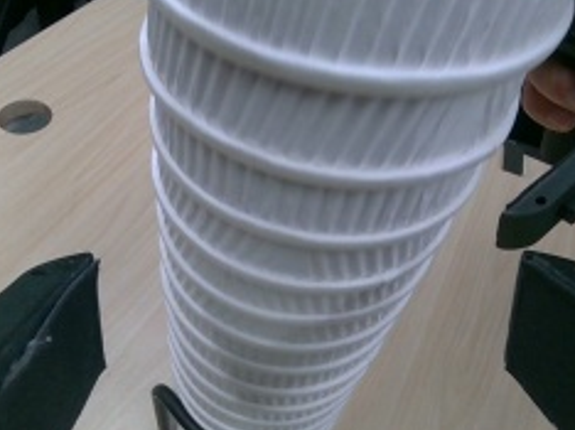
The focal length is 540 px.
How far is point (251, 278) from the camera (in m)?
0.122
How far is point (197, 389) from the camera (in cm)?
18.9
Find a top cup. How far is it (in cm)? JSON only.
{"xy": [411, 23], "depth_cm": 7.5}
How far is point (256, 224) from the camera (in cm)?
10.8
